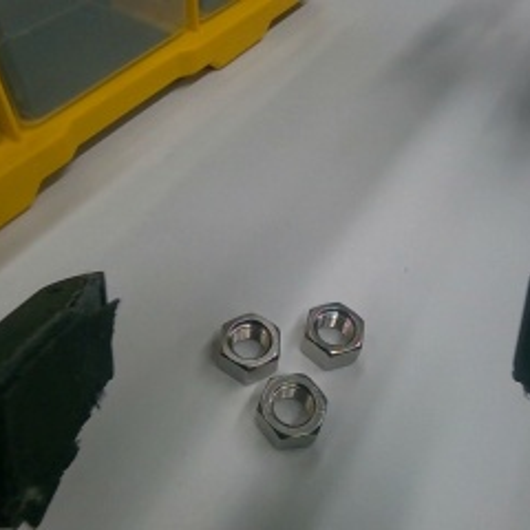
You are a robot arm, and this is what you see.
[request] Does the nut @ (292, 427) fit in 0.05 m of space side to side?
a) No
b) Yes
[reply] b) Yes
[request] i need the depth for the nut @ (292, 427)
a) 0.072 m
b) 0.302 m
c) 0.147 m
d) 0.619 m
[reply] c) 0.147 m
